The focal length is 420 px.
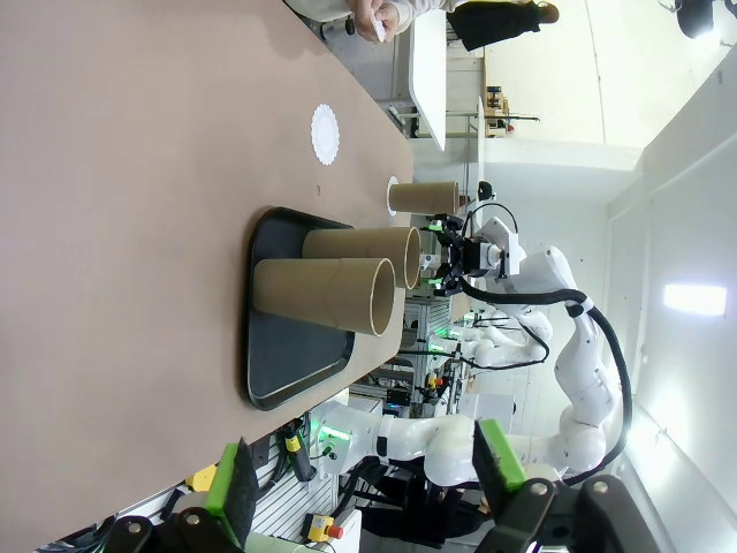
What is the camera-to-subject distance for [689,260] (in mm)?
2622

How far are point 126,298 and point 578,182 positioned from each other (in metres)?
4.270

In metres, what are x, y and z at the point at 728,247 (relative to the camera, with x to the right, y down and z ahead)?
(2.468, -0.249, 2.102)

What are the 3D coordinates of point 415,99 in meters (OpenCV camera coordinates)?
(0.136, -0.550, 1.168)

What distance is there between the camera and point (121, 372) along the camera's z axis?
0.313 meters

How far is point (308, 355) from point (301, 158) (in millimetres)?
299

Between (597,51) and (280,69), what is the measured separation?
168.39 inches

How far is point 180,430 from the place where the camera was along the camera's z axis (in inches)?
15.18

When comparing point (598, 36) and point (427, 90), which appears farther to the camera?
point (598, 36)

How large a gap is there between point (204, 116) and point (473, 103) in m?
3.851

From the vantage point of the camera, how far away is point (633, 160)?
10.900 ft

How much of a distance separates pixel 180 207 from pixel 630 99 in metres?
4.342

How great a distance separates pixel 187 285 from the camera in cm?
38.8

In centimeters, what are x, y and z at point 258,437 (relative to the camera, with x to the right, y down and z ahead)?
(-15.0, 20.8, 52.6)

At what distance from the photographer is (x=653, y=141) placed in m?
3.217

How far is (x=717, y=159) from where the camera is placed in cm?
220.0

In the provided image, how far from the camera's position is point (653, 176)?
3.267 meters

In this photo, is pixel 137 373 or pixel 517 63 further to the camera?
pixel 517 63

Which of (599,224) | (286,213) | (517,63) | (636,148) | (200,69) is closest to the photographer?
(200,69)

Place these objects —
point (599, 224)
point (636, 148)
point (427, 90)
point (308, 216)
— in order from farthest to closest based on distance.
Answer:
point (599, 224)
point (636, 148)
point (427, 90)
point (308, 216)

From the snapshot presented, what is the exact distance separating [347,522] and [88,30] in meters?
1.300

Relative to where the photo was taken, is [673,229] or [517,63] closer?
[673,229]

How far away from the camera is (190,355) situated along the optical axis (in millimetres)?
398
